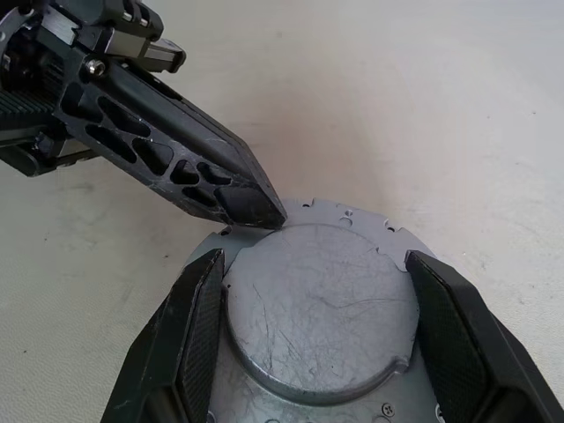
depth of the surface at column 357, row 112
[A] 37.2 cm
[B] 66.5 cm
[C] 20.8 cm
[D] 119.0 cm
[C]
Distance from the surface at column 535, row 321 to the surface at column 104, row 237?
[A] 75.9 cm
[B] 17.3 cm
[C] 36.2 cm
[B]
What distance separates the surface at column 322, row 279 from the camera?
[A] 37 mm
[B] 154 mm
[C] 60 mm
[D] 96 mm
[D]
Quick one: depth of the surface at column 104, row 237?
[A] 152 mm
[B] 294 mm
[A]
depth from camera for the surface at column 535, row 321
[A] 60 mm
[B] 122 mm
[B]
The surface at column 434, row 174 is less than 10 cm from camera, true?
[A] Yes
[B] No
[B]
